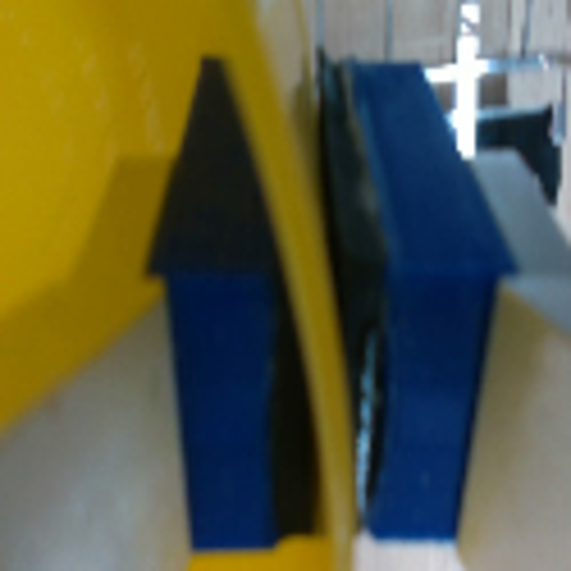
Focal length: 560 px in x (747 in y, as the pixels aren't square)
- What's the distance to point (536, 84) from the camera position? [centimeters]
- 26.5 cm
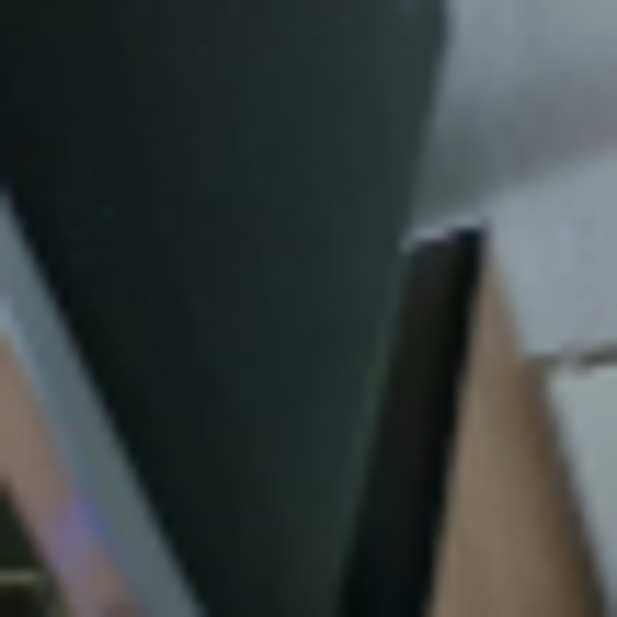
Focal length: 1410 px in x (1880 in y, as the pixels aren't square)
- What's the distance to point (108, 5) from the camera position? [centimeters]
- 30.7 cm
